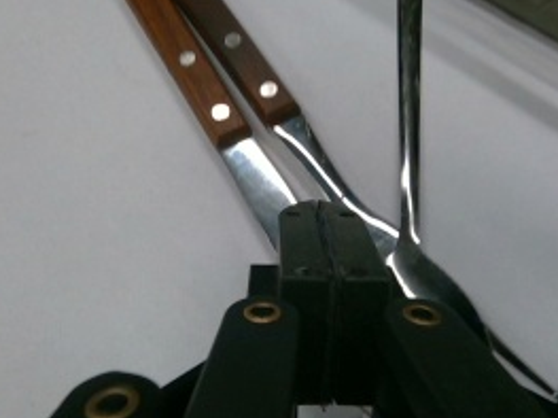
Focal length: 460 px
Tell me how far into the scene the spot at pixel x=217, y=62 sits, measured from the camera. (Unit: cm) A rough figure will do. About 17cm.
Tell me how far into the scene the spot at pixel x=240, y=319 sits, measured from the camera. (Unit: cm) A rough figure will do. About 7cm.
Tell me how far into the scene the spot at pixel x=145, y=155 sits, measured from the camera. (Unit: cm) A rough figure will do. About 15cm.
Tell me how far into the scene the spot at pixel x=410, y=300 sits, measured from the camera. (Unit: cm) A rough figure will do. About 7cm.
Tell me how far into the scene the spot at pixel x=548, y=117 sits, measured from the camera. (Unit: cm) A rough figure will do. About 15cm.
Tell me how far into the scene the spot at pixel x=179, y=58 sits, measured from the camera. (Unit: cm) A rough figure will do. About 16cm.
